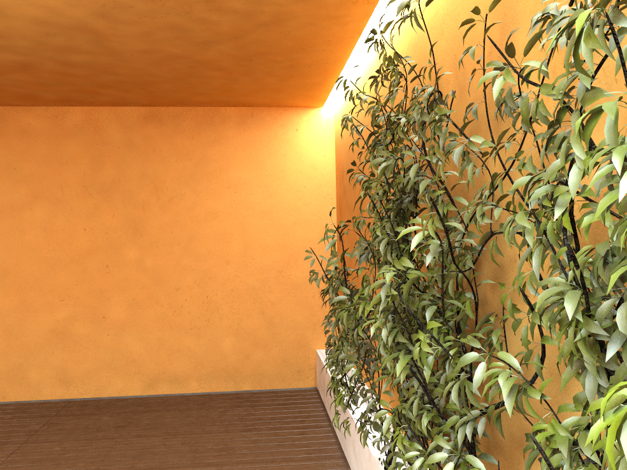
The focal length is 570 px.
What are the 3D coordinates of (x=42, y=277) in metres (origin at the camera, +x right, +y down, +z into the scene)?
(-2.77, 0.43, 5.76)

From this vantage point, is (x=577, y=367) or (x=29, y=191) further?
(x=29, y=191)

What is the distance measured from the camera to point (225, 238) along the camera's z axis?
19.5ft

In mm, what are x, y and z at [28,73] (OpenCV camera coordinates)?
(-2331, -1323, 4618)

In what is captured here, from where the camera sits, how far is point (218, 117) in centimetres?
595

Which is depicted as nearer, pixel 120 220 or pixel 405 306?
pixel 405 306

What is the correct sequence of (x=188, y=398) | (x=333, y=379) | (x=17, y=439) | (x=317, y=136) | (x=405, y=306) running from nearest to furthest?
(x=405, y=306) < (x=333, y=379) < (x=17, y=439) < (x=188, y=398) < (x=317, y=136)

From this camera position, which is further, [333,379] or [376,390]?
[376,390]

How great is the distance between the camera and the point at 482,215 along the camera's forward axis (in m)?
1.61

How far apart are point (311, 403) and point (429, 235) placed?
149 inches

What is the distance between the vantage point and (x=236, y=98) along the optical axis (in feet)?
18.4

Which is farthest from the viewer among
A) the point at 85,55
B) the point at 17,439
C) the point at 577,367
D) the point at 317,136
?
the point at 317,136

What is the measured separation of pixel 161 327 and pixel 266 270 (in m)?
1.23

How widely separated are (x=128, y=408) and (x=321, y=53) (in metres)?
3.71

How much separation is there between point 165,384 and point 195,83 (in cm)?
307

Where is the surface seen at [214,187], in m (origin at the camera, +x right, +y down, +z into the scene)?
(-1.04, -0.50, 5.95)

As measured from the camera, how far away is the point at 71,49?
4066 mm

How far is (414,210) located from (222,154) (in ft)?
13.3

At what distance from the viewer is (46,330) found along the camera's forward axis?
227 inches

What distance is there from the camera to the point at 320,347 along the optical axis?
6.06 meters

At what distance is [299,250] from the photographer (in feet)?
19.8

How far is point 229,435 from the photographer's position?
459cm

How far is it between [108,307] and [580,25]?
5724 mm
